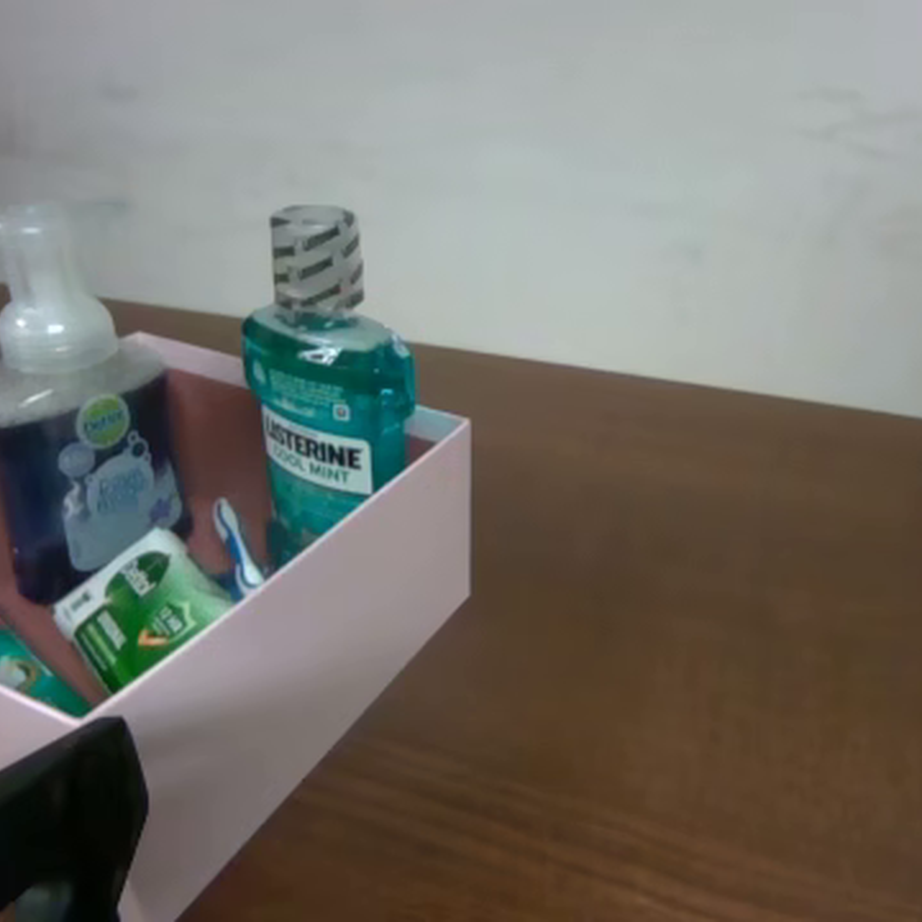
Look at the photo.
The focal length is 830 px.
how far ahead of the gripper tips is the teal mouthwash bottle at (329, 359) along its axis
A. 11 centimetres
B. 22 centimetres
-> B.
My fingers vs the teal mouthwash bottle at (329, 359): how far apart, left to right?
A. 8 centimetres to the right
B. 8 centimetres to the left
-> B.
